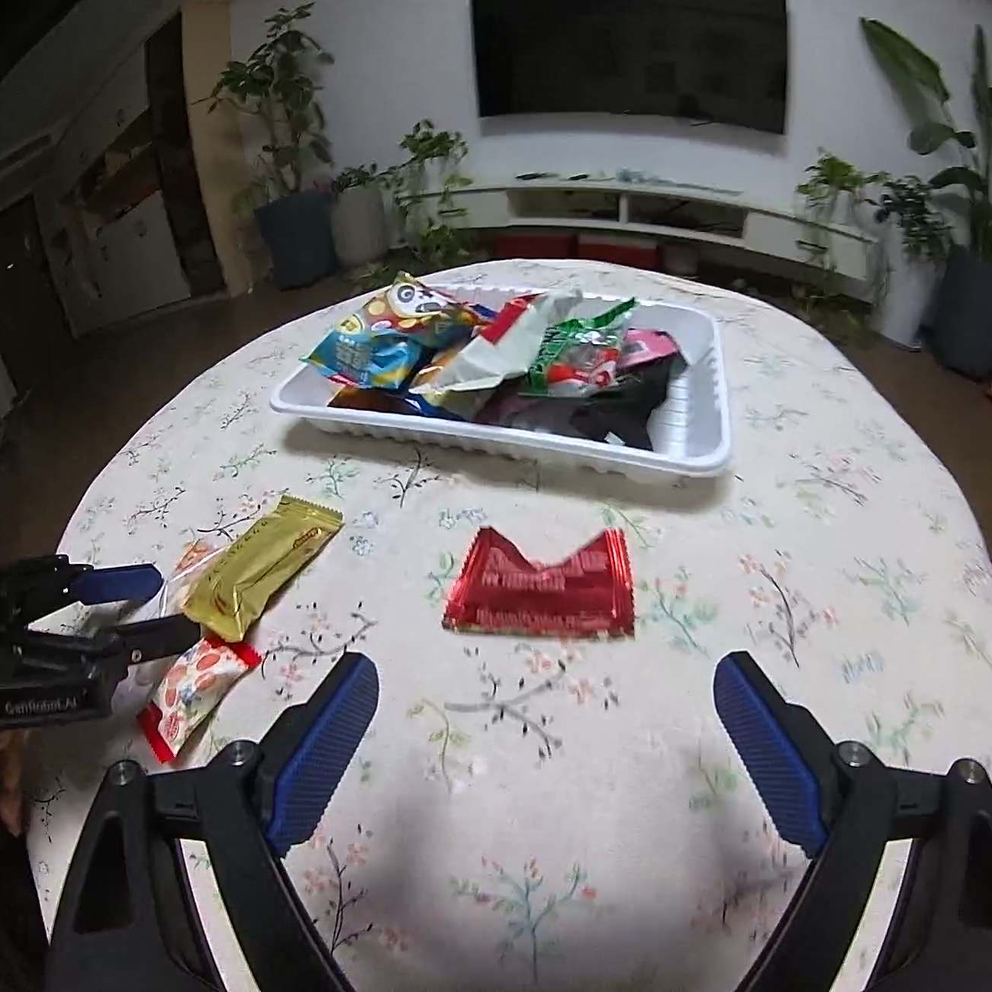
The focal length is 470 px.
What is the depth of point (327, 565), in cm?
20.3
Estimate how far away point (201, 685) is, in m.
0.143
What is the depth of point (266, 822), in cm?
5.6
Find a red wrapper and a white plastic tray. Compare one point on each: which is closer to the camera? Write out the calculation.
Red wrapper: at (502, 594), depth ≈ 17.5 cm
White plastic tray: at (688, 428), depth ≈ 26.2 cm
Depths: 17.5 < 26.2
Closer to the camera: red wrapper
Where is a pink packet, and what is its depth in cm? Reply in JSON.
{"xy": [205, 673], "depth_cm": 14.8}
